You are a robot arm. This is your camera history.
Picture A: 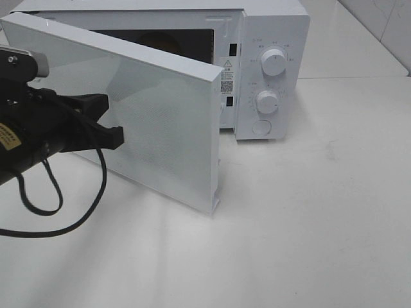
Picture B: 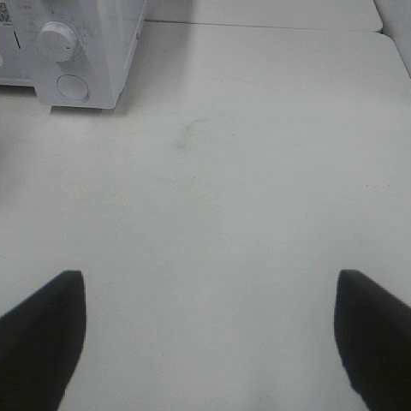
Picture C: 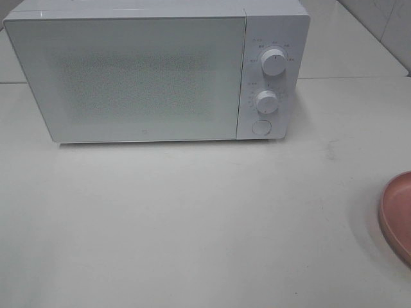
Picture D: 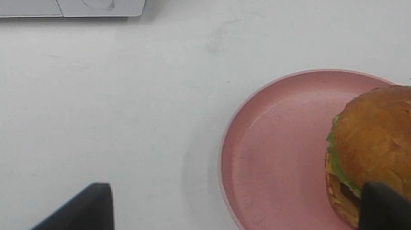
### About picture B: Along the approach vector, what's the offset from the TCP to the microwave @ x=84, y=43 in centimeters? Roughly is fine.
38 centimeters

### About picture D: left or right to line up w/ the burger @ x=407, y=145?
Right

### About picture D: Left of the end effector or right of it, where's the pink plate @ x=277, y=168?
Right

